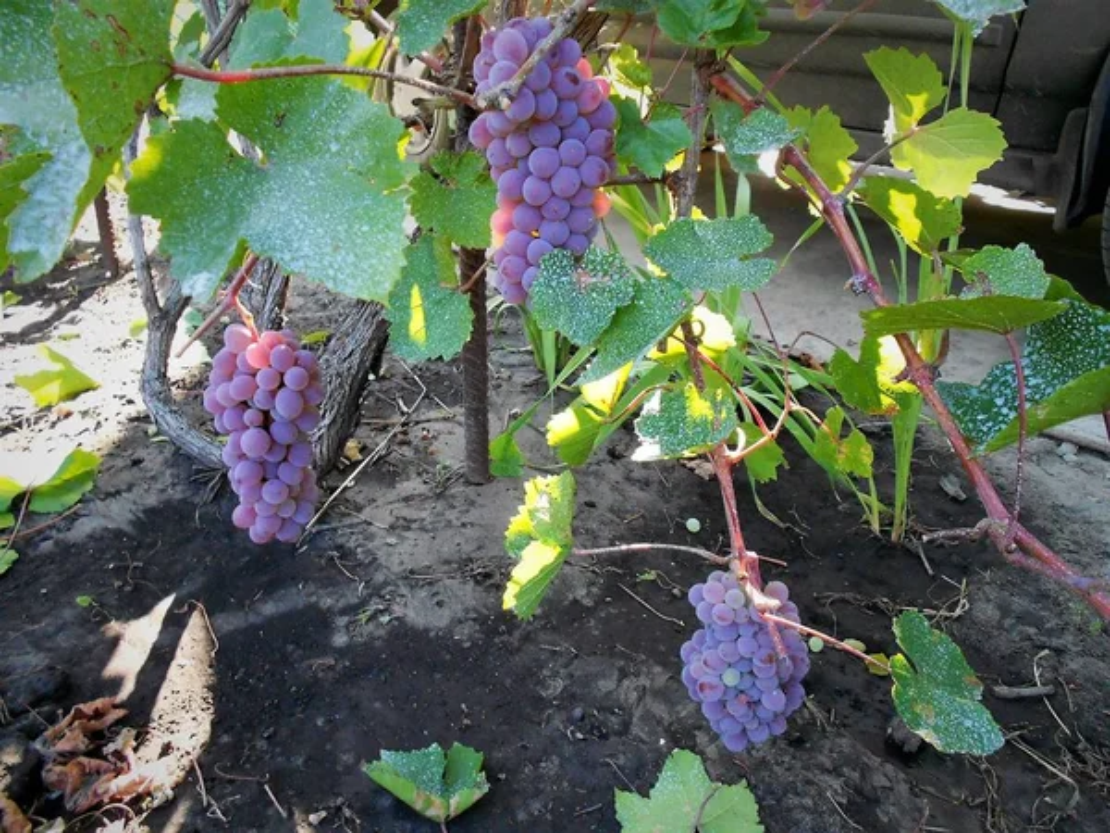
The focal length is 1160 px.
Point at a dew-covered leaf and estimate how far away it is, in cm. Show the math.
Location: (280, 193)
Opposite edges: (128, 186), (402, 197)
Span in the image = √((402 - 128)² + (197 - 186)²) = 274 px
True span ≈ 15.8 cm
Depth = focal length · true span / span in the image = 1160 · 15.8 / 274 = 66.9 cm
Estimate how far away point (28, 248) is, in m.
0.609
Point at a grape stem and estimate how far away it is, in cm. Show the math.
Location: (315, 71)
Opposite edges: (171, 67), (470, 97)
Span in the image = √((470 - 171)² + (97 - 67)²) = 301 px
True span ≈ 17.2 cm
Depth = focal length · true span / span in the image = 1160 · 17.2 / 301 = 66.3 cm
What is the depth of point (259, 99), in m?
0.684
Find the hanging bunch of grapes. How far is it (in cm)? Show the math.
Location: (541, 150)
Opposite edges: (526, 298), (541, 17)
Span in the image = √((541 - 526)² + (298 - 17)²) = 281 px
True span ≈ 18.3 cm
Depth = focal length · true span / span in the image = 1160 · 18.3 / 281 = 75.5 cm
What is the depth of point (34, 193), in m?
0.618
